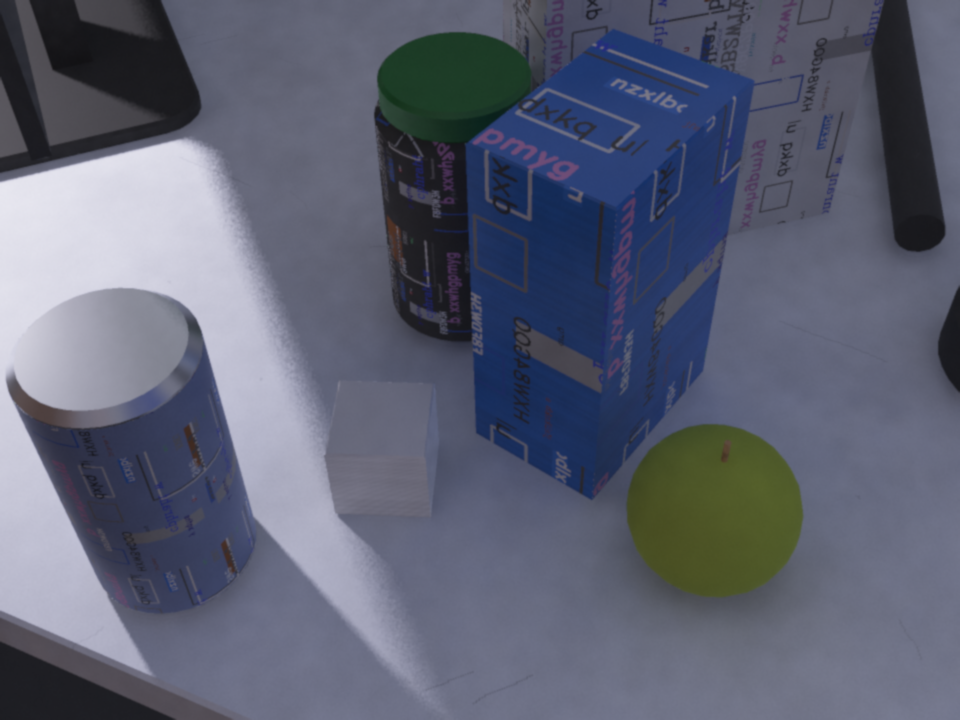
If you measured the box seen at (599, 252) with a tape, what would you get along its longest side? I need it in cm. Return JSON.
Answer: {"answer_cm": 19}
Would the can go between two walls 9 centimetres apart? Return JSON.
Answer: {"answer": true}
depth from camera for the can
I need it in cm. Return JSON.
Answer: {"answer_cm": 38}
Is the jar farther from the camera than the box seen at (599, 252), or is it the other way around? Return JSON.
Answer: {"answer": "jar"}
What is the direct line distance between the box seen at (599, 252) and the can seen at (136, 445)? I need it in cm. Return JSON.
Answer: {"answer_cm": 17}
